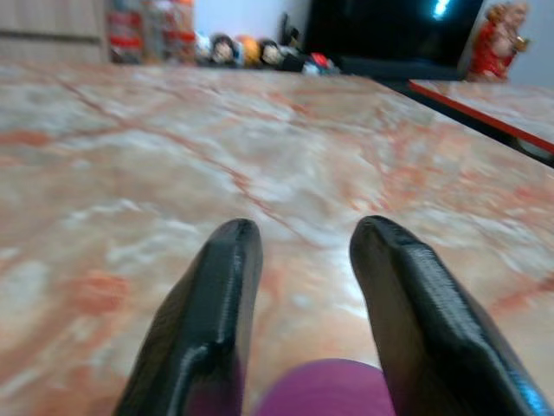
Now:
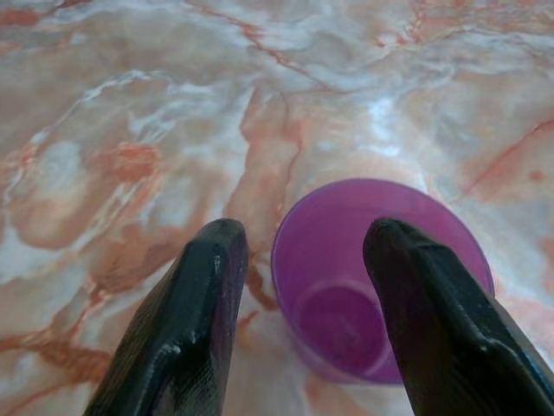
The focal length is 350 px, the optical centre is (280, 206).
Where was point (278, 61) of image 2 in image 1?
[262, 211]
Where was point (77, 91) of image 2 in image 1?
[63, 211]
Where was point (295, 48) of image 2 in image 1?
[279, 201]
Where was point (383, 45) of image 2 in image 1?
[357, 209]
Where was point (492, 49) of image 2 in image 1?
[451, 225]
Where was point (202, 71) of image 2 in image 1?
[190, 210]
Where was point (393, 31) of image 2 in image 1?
[366, 198]
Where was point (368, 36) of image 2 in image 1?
[344, 199]
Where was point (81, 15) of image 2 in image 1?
[89, 143]
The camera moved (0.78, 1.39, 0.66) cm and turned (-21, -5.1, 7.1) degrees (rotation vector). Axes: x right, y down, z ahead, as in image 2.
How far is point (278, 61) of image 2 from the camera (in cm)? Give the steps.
Same point in image 1: (262, 211)
Lens distortion: small
Corrected for the turn = (262, 211) rotated by (21, 5.1, -7.1) degrees = (286, 78)
Shift in y = 78 - 61 = 17 px
Pixels from centre = 78 - 206 = -128 px
Depth = (focal length × move down - pixels from centre × move ahead) / shift = (350 × 1.39 - (-128) × 0.66) / 17 = (486.5 - (-84.48)) / 17 = 570.98 / 17 = 33.6 cm
